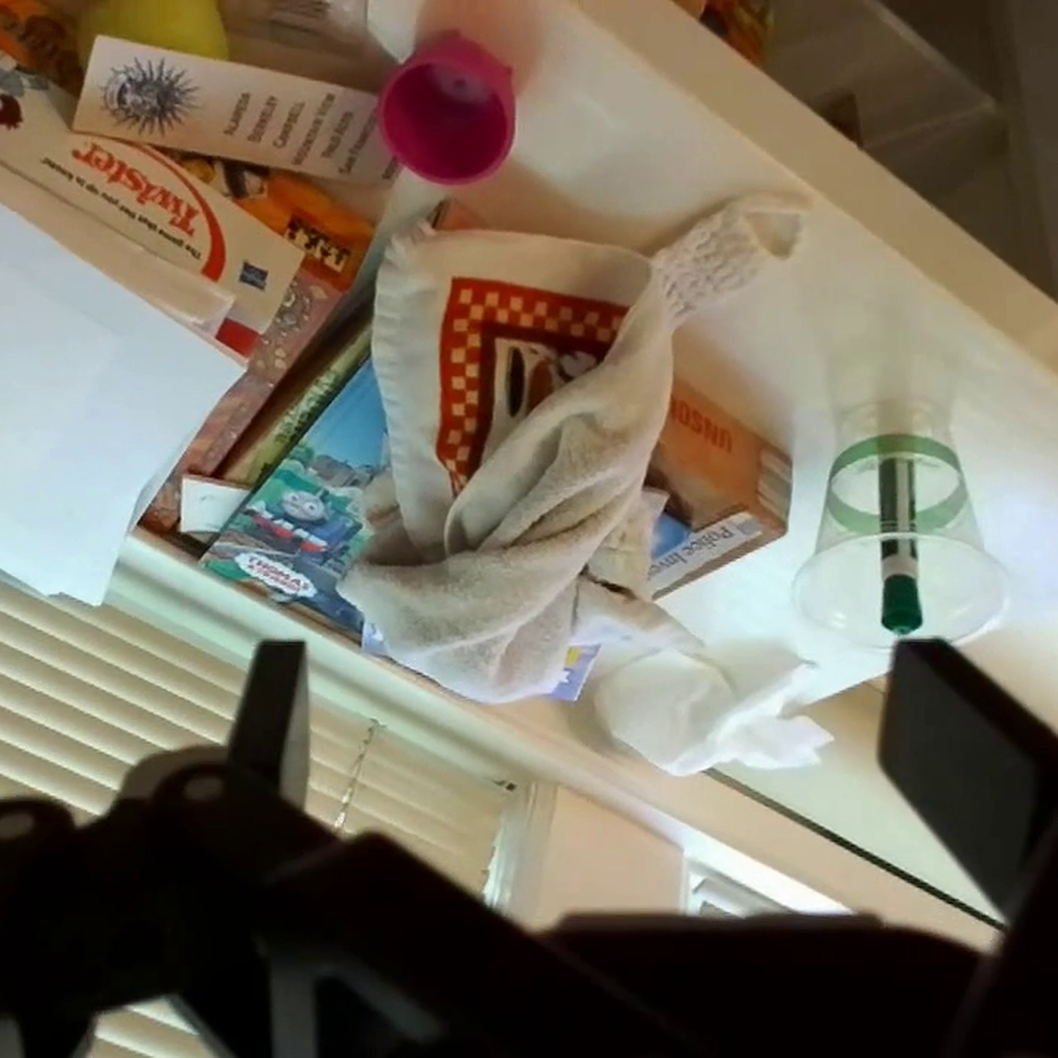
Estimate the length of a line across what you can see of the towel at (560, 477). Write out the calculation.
Actual span ≈ 23.0 cm
Endpoints: (533, 694), (590, 245)
Apparent span = √((590 - 533)² + (694 - 245)²) = 453 px
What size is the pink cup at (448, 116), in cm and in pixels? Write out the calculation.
Actual span ≈ 5.8 cm
Endpoints: (402, 163), (502, 63)
Apparent span = √((502 - 402)² + (163 - 63)²) = 141 px
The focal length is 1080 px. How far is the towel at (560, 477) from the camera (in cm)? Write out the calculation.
Distance = focal length × actual span / apparent span = 1080 × 23.0 / 453 = 54.8 cm
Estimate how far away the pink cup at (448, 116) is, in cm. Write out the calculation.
Distance = focal length × actual span / apparent span = 1080 × 5.8 / 141 = 44.4 cm
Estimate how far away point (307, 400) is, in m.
0.584
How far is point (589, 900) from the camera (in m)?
0.811
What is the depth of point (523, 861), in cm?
80.9
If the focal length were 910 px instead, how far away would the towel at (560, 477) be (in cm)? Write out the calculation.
Distance = focal length × actual span / apparent span = 910 × 23.0 / 453 = 46.2 cm
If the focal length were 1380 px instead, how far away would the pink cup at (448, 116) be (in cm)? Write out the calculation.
Distance = focal length × actual span / apparent span = 1380 × 5.8 / 141 = 56.8 cm
